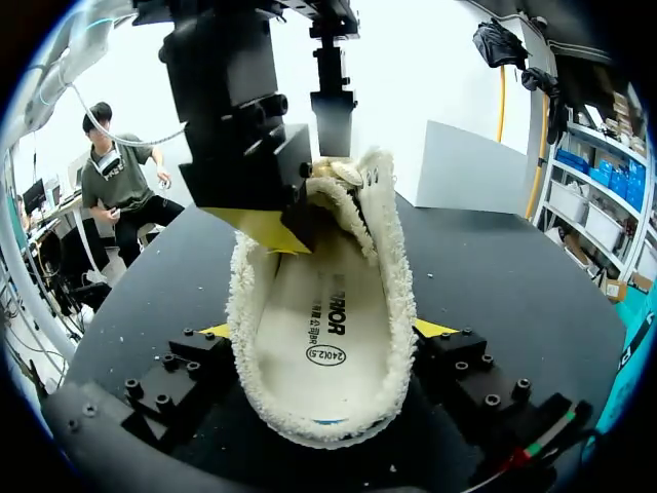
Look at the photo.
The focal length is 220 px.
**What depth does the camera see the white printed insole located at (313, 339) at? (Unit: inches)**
Close to 3.5 in.

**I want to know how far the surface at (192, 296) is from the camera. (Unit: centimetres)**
About 14.3 cm.

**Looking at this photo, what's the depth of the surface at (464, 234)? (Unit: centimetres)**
25.0 cm from the camera.

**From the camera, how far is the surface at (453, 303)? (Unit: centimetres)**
Estimated at 14.8 cm.

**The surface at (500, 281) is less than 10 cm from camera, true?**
Nope

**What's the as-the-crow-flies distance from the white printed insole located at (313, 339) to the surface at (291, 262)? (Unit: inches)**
Estimated: 2.1 in.

